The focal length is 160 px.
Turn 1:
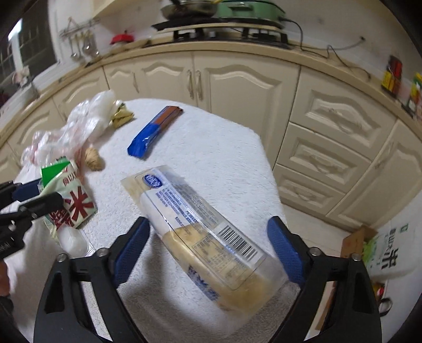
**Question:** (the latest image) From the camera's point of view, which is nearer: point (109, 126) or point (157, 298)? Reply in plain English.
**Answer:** The nearer to the camera, of point (109, 126) and point (157, 298), is point (157, 298).

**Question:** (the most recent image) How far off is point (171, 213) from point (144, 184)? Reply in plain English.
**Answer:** The vector from point (144, 184) to point (171, 213) has a length of 35 mm.

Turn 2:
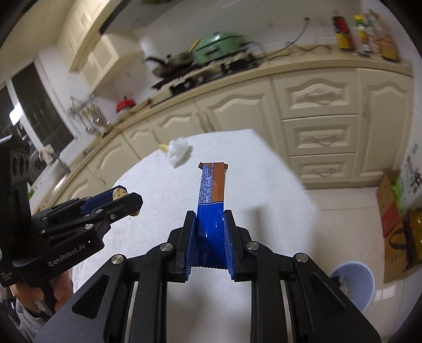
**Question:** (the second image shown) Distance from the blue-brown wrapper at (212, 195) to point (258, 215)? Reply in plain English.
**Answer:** From point (258, 215) to the blue-brown wrapper at (212, 195) it is 84 mm.

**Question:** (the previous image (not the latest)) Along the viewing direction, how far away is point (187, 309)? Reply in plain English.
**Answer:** The depth of point (187, 309) is 77 mm.

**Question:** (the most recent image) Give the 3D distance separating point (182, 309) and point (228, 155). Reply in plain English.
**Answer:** The distance of point (182, 309) from point (228, 155) is about 267 mm.

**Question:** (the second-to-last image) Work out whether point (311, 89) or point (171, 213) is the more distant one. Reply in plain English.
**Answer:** Comparing point (311, 89) with point (171, 213), the object at greater depth is point (311, 89).

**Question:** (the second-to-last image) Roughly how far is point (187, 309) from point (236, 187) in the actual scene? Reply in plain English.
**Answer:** Going straight from point (187, 309) to point (236, 187) covers 101 mm.

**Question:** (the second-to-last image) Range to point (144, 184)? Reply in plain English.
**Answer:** Looking through the camera, point (144, 184) is about 118 mm away.

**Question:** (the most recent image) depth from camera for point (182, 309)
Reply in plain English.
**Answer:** The distance between the camera and point (182, 309) comes out to 127 mm.

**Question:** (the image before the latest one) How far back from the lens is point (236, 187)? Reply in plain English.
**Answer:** The distance between the lens and point (236, 187) is 134 mm.

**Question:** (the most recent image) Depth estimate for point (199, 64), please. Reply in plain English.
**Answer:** The depth of point (199, 64) is 735 mm.

